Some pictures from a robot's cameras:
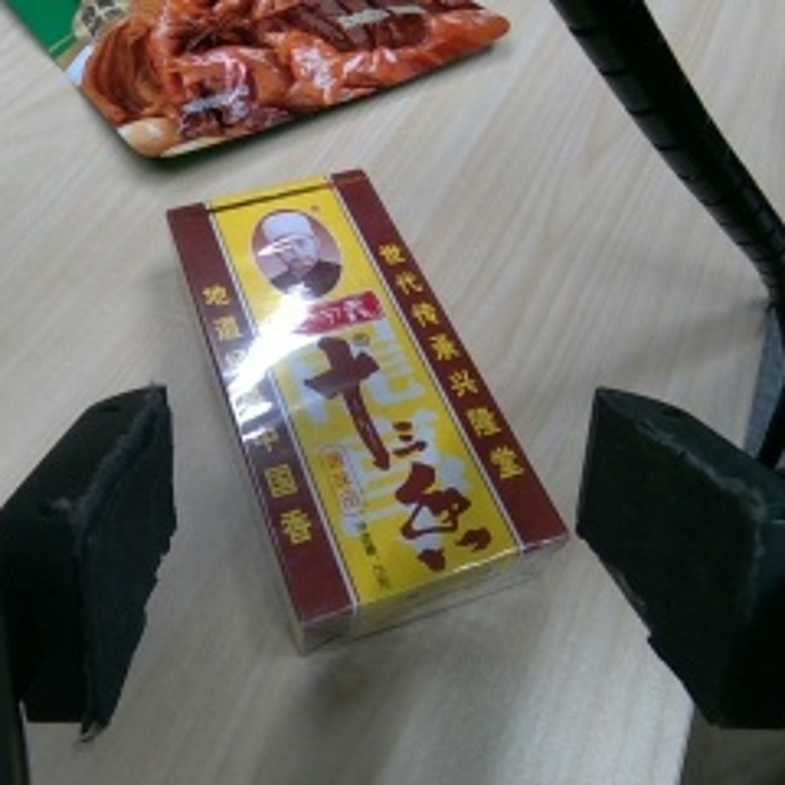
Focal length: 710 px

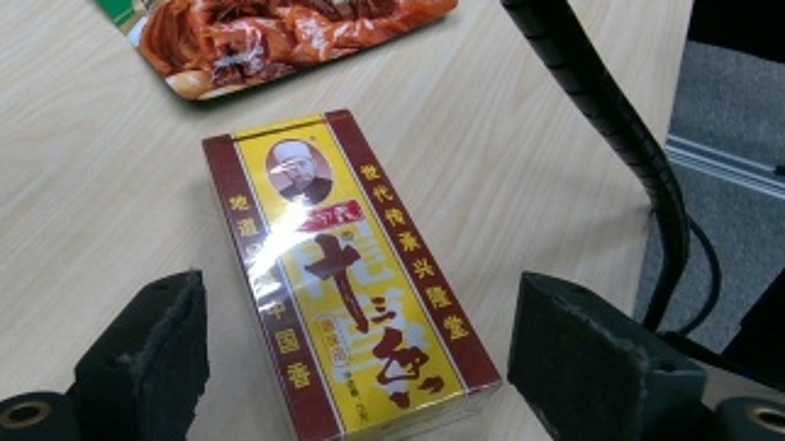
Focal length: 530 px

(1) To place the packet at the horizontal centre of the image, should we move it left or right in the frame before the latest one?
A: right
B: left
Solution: A: right
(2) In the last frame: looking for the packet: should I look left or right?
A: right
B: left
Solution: B: left
